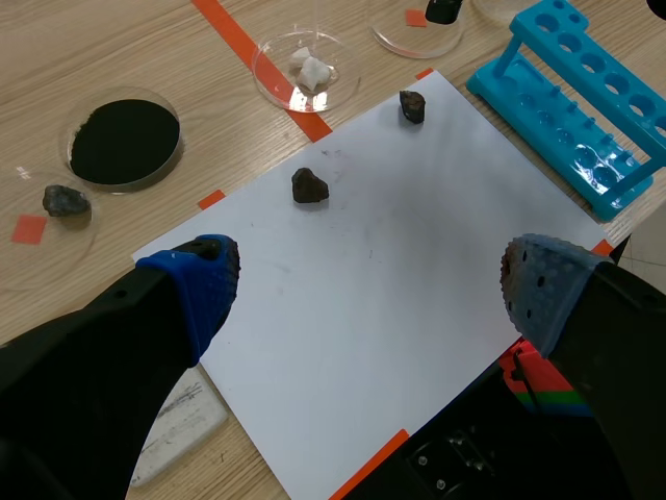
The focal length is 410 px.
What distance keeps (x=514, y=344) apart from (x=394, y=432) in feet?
0.342

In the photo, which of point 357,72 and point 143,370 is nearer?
point 143,370

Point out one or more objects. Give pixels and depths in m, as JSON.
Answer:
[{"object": "blue tube rack", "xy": [583, 116], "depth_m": 0.346}]

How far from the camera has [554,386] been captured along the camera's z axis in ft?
0.834

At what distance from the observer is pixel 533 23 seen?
29.9 centimetres

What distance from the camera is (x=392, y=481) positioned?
0.247 metres

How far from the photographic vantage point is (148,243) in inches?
11.40

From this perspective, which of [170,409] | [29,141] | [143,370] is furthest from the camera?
[29,141]

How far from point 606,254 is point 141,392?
344 millimetres

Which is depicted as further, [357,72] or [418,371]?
[357,72]

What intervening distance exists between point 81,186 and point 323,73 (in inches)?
8.25

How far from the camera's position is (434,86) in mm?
362

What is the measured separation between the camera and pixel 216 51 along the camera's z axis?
1.165 feet

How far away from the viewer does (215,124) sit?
1.079ft

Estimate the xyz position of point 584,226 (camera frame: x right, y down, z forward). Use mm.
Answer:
(198, -25, 324)

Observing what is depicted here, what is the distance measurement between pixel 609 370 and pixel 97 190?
12.88 inches

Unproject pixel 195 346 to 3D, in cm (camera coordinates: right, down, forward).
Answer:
(-3.5, 2.2, 10.2)

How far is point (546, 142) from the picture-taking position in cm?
33.4
